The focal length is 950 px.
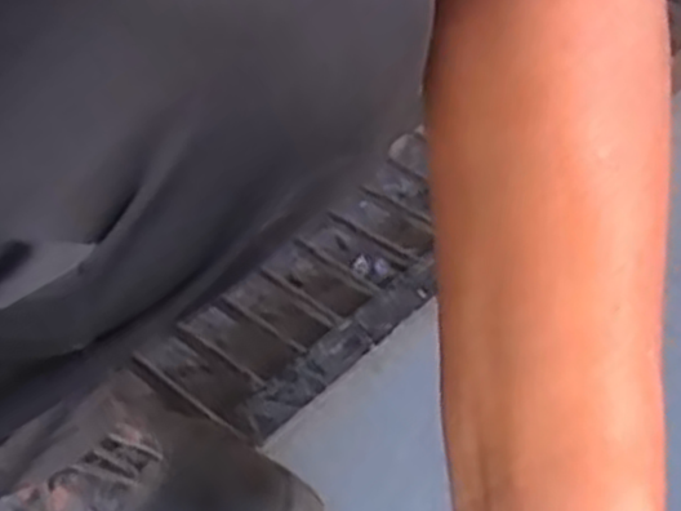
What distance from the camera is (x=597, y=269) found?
0.252 metres

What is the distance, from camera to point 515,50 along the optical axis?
0.937 ft

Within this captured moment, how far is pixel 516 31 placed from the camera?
28.8 centimetres

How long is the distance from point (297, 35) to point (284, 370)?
46.1cm

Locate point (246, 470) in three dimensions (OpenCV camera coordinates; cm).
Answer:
(-5.4, 12.5, 57.1)

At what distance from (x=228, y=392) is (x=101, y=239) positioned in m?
0.416

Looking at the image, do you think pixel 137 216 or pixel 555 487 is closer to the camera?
pixel 555 487

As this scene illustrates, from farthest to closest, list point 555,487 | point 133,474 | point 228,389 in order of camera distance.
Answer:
point 228,389, point 133,474, point 555,487

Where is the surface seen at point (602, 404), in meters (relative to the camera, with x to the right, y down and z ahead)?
(0.066, 0.037, 0.234)

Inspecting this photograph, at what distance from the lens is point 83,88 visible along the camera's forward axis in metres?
0.243

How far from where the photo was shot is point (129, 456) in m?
0.558

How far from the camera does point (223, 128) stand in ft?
0.828

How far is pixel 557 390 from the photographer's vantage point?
240 millimetres

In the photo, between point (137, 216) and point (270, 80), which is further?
point (137, 216)

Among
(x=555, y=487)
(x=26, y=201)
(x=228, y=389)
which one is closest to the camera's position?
(x=555, y=487)

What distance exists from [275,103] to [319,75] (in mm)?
14

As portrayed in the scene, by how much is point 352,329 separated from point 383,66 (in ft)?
1.504

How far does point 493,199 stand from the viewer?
0.893 feet

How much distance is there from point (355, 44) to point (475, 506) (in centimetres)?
12.6

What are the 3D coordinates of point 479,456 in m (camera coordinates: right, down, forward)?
(0.037, 0.054, 0.255)

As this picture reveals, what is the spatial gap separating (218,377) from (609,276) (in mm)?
469

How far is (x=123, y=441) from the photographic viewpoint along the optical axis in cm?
56.5
